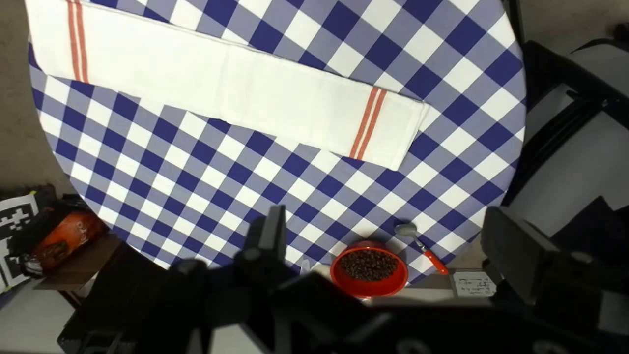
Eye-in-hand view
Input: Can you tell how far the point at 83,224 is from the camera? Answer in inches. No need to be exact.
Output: 73 in
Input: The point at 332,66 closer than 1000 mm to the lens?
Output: Yes
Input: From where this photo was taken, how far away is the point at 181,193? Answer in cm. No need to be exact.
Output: 78 cm
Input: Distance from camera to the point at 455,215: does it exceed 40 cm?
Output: Yes
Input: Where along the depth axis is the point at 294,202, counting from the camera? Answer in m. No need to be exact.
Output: 0.75 m
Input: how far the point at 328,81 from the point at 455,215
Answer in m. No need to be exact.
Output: 0.37 m
